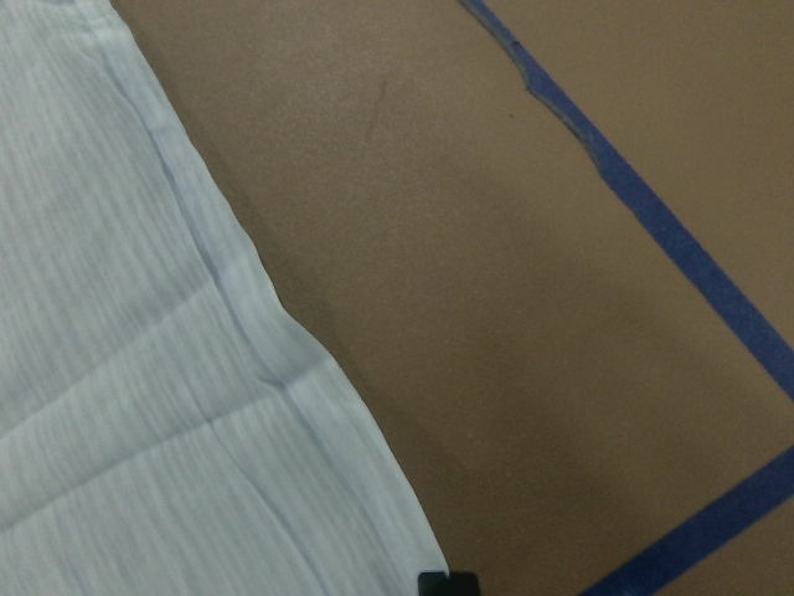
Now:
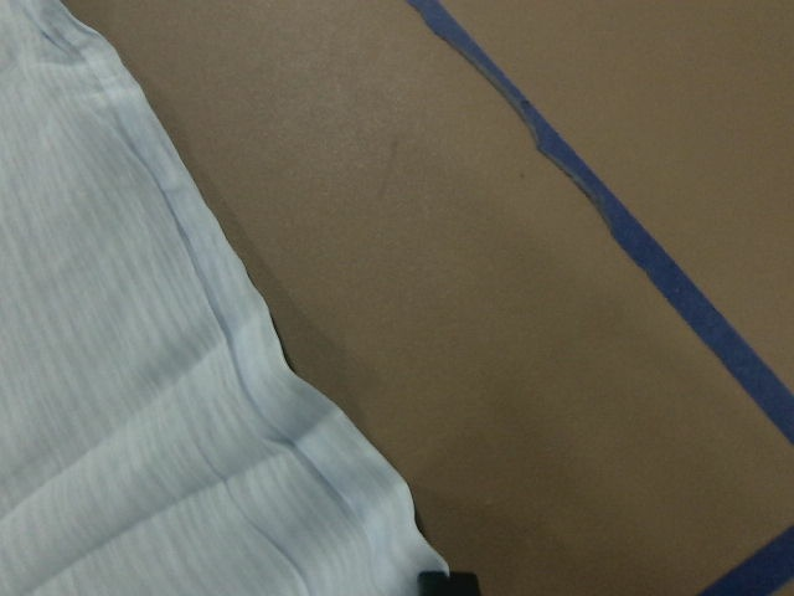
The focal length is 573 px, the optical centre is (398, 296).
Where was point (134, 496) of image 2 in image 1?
[116, 430]
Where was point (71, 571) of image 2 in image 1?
[53, 504]
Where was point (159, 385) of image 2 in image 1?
[143, 324]
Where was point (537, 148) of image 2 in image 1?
[527, 88]
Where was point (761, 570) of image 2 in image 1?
[741, 504]
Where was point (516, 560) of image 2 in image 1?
[497, 493]
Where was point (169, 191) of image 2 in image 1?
[155, 131]
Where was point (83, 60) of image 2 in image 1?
[72, 2]
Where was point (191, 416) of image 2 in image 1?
[174, 352]
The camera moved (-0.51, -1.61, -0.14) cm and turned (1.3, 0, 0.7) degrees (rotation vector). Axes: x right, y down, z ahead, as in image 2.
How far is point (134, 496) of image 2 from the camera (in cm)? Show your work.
Same point in image 1: (116, 430)
Lens distortion: small
Corrected for the turn = (116, 430) rotated by (-1.3, 0, -0.7) degrees = (116, 447)
Parallax in y = 447 - 496 = -49 px
Pixels from centre = 447 - 296 = 151 px
Depth = (focal length · move down - pixels from centre · move ahead) / parallax = (573 · (-1.61) - 151 · (-0.14)) / (-49) = (-922.53 - (-21.14)) / (-49) = -901.39 / (-49) = 18.4 cm
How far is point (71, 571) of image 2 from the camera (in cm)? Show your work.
Same point in image 1: (53, 504)
Lens distortion: small
Corrected for the turn = (53, 504) rotated by (-1.3, 0, -0.7) degrees = (53, 523)
Parallax in y = 523 - 571 = -48 px
Pixels from centre = 523 - 296 = 227 px
Depth = (focal length · move down - pixels from centre · move ahead) / parallax = (573 · (-1.61) - 227 · (-0.14)) / (-48) = (-922.53 - (-31.78)) / (-48) = -890.75 / (-48) = 18.6 cm
